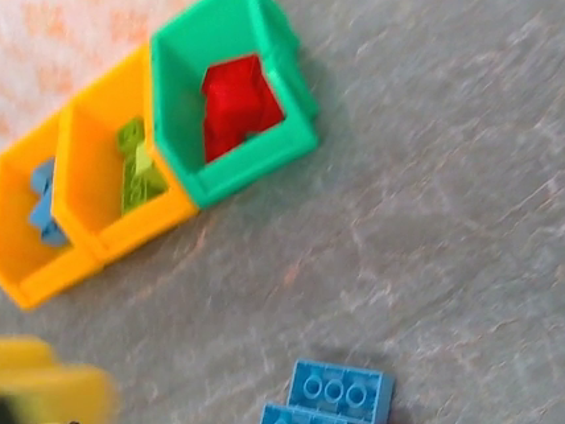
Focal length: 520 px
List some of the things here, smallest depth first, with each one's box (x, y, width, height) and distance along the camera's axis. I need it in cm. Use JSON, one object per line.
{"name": "green toy brick", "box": [135, 141, 31, 51], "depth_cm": 43.9}
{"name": "green toy brick", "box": [121, 153, 44, 62], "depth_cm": 48.2}
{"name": "yellow plastic bin", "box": [53, 44, 145, 219], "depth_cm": 51.0}
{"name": "green toy brick", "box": [116, 116, 29, 40], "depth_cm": 54.8}
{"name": "blue toy brick", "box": [28, 189, 23, 43], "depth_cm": 55.1}
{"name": "blue toy brick", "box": [41, 221, 28, 26], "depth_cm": 55.9}
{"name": "blue toy brick", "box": [30, 159, 24, 36], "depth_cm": 56.5}

